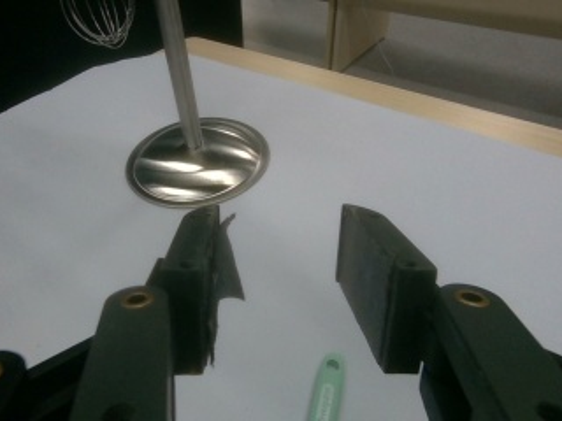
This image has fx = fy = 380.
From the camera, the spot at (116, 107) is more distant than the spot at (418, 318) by 38.4 cm.
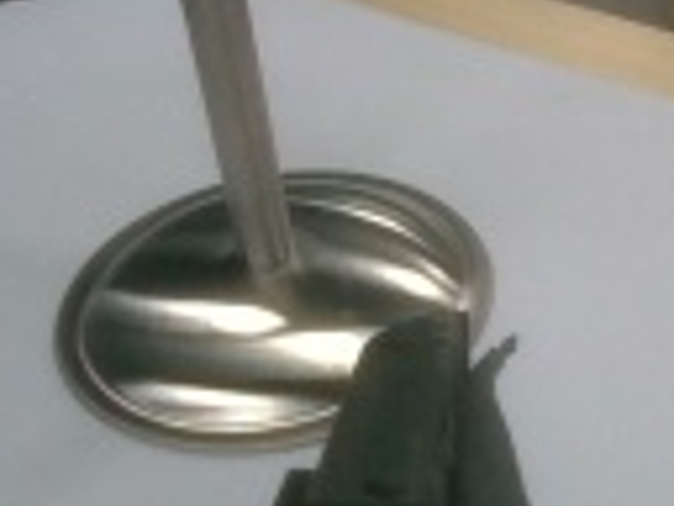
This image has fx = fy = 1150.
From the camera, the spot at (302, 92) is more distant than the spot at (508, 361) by 14.9 cm.
